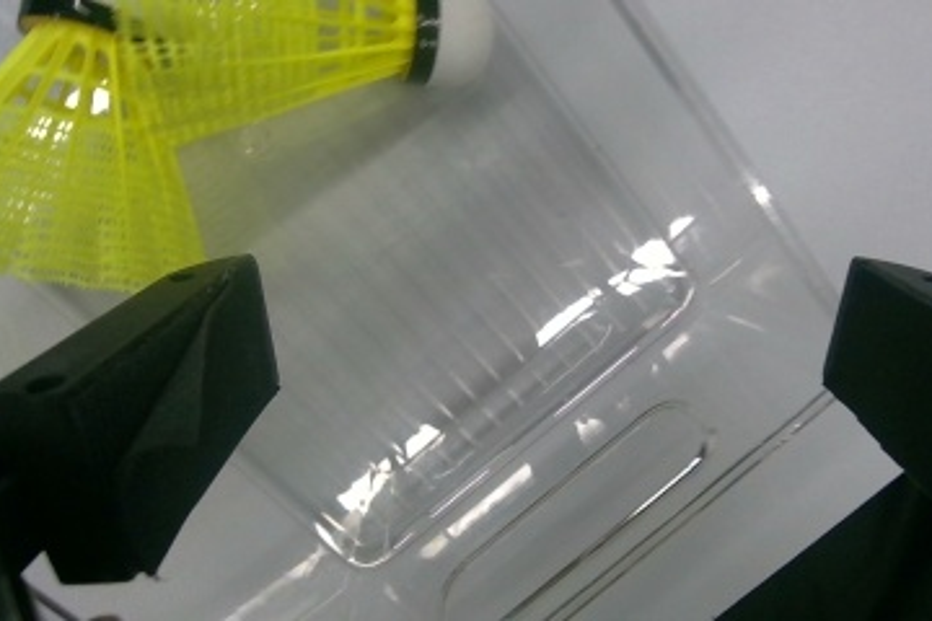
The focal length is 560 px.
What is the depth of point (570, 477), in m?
0.200
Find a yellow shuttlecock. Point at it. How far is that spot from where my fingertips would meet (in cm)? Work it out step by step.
Where the fingertips would meet: pixel (550, 286), depth ≈ 10.8 cm
Yellow shuttlecock: pixel (244, 58), depth ≈ 11.9 cm
Forward = object depth - fingertip depth = 11.9 - 10.8 = 1.1 cm
Right of the fingertips ≈ -6.5 cm
Down from the fingertips ≈ -4.9 cm
Distance = √(forward² + right² + down²) = √(1.1² + (-6.5)² + (-4.9)²) = 8.2 cm
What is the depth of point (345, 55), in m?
0.127
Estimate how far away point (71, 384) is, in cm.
5.3
